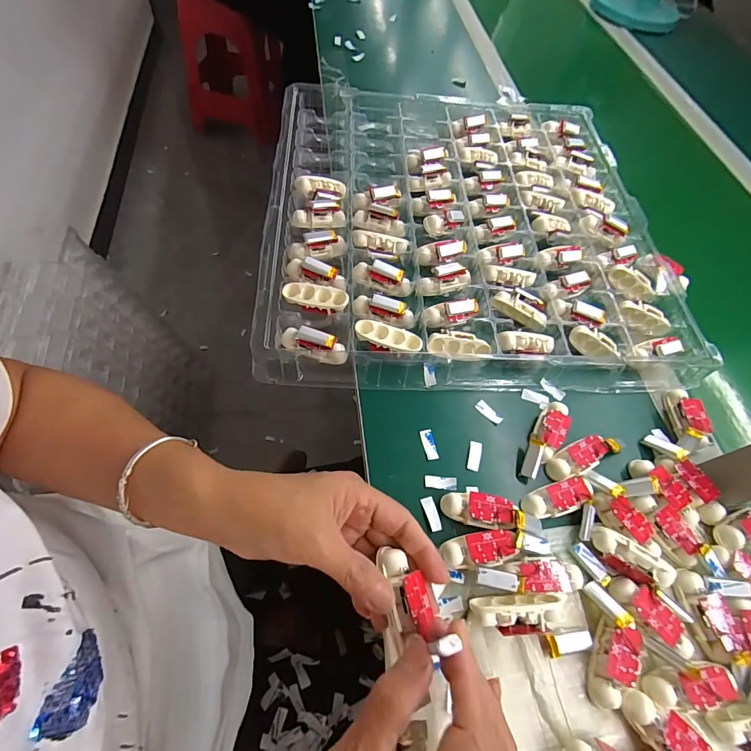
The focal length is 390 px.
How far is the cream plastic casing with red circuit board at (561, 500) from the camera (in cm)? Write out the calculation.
Opposite edges: (521, 509), (592, 487)
Actual size ≈ 6.3 cm
Apparent size = √((592 - 521)² + (509 - 487)²) = 74 px
Depth = focal length · actual size / apparent size = 390 · 6.3 / 74 = 33.2 cm
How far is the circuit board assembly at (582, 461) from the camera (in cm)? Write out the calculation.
Opposite edges: (547, 477), (614, 439)
Actual size ≈ 6.8 cm
Apparent size = √((614 - 547)² + (477 - 439)²) = 77 px
Depth = focal length · actual size / apparent size = 390 · 6.8 / 77 = 34.4 cm
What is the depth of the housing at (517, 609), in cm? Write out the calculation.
Opposite edges: (469, 611), (563, 611)
Actual size ≈ 6.7 cm
Apparent size = 563 - 469 = 94 px
Depth = focal length · actual size / apparent size = 390 · 6.7 / 94 = 27.8 cm
